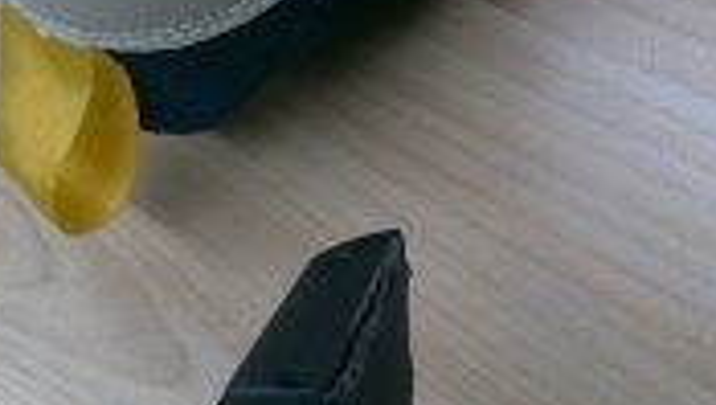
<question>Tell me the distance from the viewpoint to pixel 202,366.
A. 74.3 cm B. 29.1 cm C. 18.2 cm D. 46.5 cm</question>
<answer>C</answer>
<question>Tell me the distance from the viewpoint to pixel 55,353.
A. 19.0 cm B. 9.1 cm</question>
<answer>A</answer>
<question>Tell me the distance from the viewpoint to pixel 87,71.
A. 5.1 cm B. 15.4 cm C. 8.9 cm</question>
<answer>B</answer>
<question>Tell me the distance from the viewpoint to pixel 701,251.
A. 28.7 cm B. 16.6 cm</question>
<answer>B</answer>
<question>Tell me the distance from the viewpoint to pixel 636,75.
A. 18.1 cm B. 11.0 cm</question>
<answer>A</answer>
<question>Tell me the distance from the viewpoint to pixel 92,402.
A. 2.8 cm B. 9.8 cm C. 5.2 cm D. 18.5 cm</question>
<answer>D</answer>
